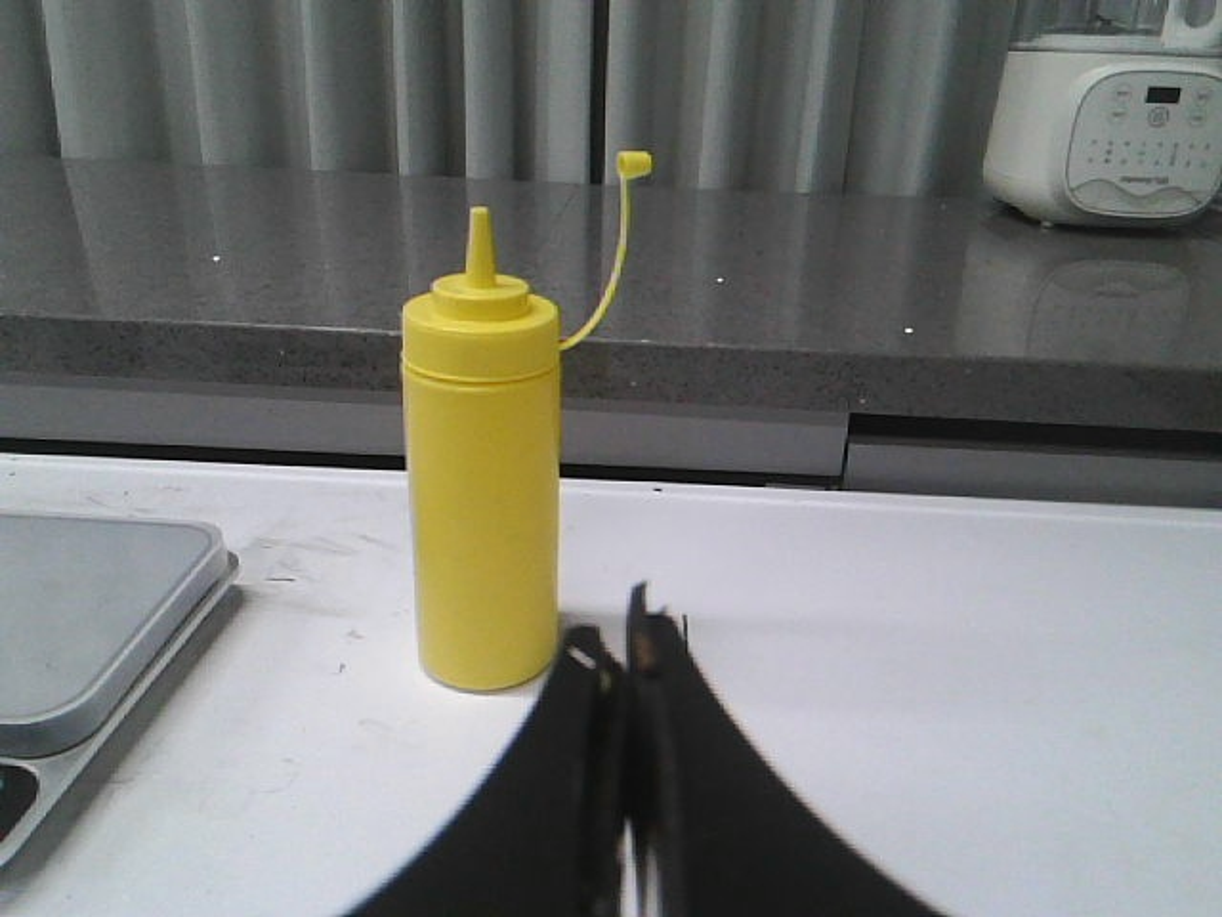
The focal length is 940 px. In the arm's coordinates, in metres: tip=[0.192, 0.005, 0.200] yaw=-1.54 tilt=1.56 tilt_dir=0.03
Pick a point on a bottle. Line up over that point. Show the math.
Bottle: at (482, 497)
Going straight down, the gripper lands: below the picture
Offset right in the picture ≈ -0.056 m
Offset up in the picture ≈ 0.237 m
Picture right, in the arm's axes = (cos(yaw), sin(yaw)) = (cos(-1.54), sin(-1.54)) = (0.031, -1.000)
Picture up, in the arm's axes = (-sin(yaw), cos(yaw)) = (1.000, 0.031)
Move = offset right × picture right + offset up × picture up = -0.056 × (0.031, -1.000) + 0.237 × (1.000, 0.031) = (0.235, 0.063) m
Goal = tip + move = (0.192, 0.005) + (0.235, 0.063) = (0.427, 0.068) m
Length of the move = √(0.235² + 0.063²) = 0.243 m
Already lined up (within 0.02 m)? 0.243 ≥ 0.02, so no
